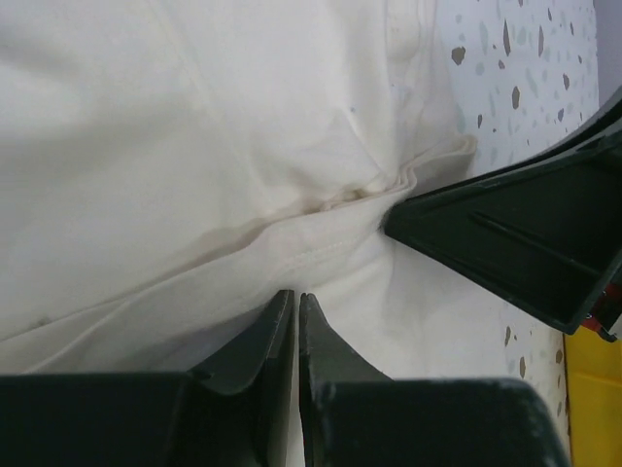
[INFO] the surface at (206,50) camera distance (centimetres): 12.1
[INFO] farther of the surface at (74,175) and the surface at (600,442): surface at (600,442)
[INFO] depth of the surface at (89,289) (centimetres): 10.2
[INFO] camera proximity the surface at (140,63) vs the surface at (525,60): surface at (140,63)
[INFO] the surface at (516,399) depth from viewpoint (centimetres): 3.4
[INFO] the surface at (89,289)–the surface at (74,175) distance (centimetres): 3.1
